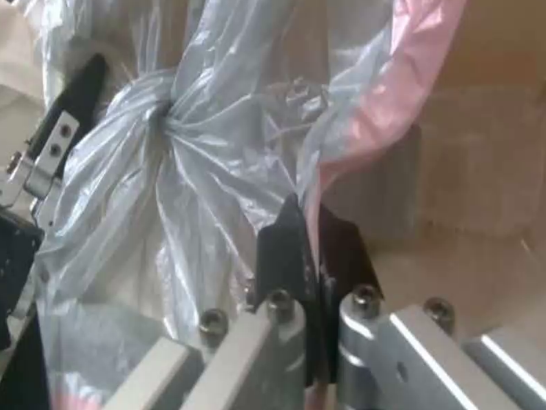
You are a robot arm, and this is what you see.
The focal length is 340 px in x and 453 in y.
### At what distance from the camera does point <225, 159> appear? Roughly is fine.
17 centimetres

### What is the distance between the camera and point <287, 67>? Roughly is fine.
17 centimetres

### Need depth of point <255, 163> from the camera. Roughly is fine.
17 centimetres

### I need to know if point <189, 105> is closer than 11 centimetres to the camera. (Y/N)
N

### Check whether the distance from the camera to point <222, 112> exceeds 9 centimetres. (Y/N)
Y

